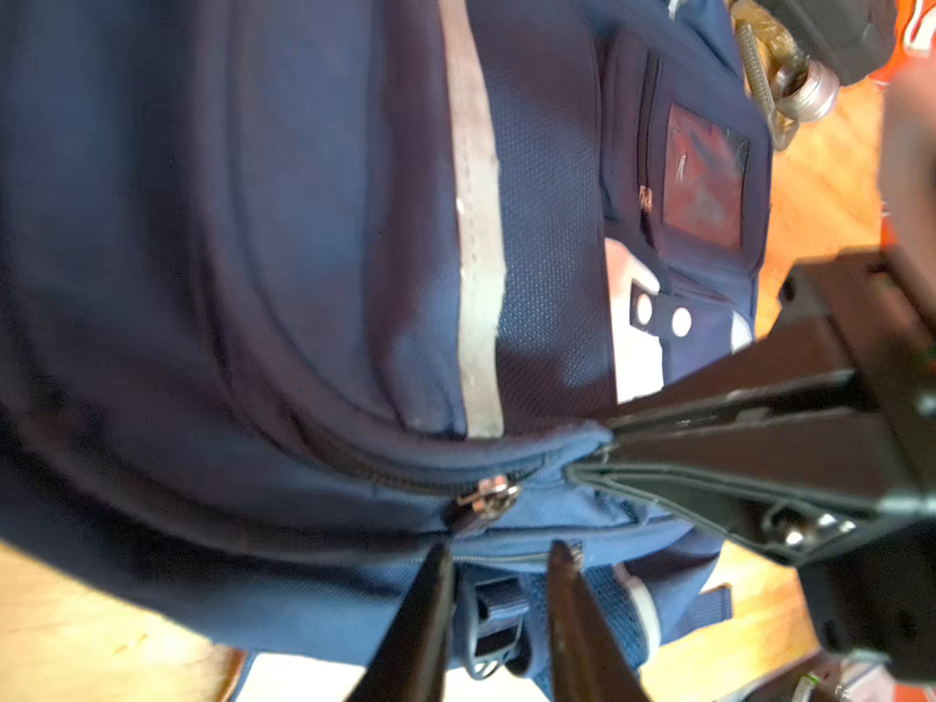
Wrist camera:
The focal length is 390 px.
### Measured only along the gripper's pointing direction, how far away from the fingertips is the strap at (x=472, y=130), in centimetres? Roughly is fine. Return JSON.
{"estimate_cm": 6}

